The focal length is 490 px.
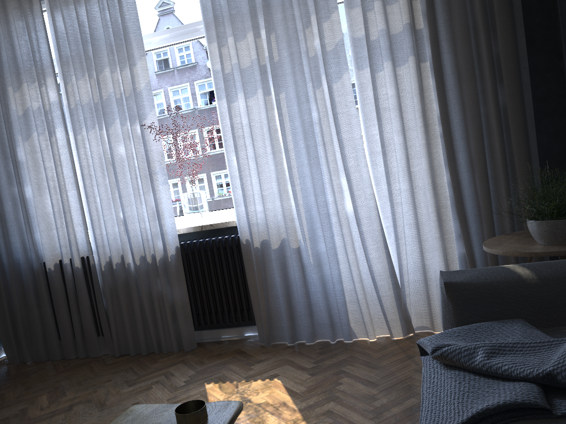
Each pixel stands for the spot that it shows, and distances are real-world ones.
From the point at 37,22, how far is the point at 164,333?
2.33 m

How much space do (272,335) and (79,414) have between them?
122 centimetres

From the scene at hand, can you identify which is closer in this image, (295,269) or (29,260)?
(295,269)

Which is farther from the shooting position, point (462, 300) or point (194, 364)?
point (194, 364)

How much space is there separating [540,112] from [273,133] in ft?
5.15

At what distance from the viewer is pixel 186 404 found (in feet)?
3.76

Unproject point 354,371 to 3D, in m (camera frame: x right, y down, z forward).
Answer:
(0.38, 0.80, 2.57)

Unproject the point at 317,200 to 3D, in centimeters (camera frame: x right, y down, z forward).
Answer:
(21, -12, 300)

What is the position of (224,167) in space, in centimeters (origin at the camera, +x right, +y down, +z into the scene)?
(-43, -39, 358)

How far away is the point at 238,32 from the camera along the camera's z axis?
9.86 feet

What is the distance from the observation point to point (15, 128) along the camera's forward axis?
354cm

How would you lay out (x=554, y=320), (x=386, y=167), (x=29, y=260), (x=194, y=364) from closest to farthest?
1. (x=554, y=320)
2. (x=386, y=167)
3. (x=194, y=364)
4. (x=29, y=260)

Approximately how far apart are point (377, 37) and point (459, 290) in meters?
1.67

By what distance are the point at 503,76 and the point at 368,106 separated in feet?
2.45

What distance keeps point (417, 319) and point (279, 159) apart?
130 cm

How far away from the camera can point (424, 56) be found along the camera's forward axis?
9.09 feet

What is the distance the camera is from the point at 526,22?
9.27 ft

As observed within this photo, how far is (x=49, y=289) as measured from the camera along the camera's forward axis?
11.9 feet

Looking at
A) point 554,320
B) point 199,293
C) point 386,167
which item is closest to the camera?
point 554,320

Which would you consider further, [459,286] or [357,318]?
[357,318]

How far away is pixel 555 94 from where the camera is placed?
2.83 metres

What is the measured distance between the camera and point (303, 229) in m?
3.04

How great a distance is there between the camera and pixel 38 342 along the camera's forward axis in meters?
3.65
